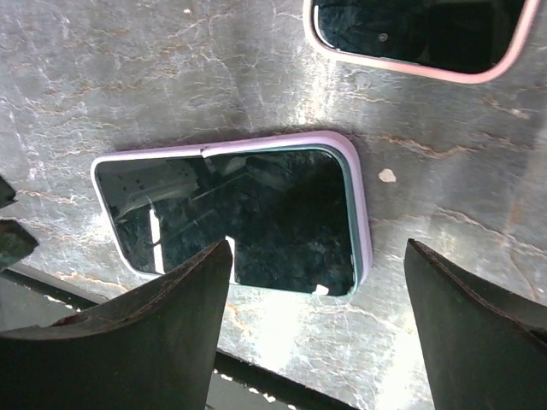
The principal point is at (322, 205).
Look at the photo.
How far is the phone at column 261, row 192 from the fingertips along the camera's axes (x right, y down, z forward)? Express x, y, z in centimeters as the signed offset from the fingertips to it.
(-2.5, -2.4, 1.9)
